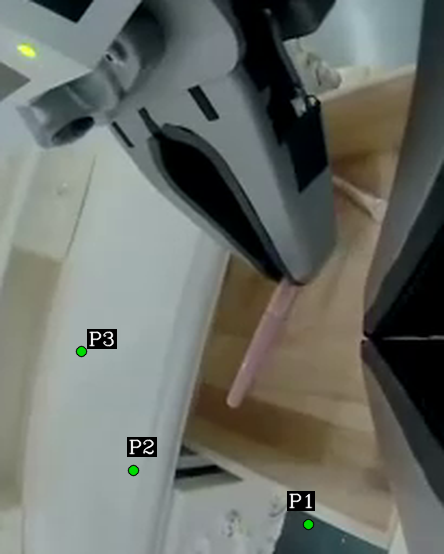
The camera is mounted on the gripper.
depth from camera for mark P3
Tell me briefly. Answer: From where the picture was taken, mark P3 is about 330 mm away.
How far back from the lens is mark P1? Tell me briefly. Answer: Mark P1 is at a depth of 769 mm.
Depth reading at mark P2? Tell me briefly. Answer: Mark P2 appears at a camera distance of 207 mm.
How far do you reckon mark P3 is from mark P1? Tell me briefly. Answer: The Euclidean distance from mark P3 to mark P1 measures 882 mm.
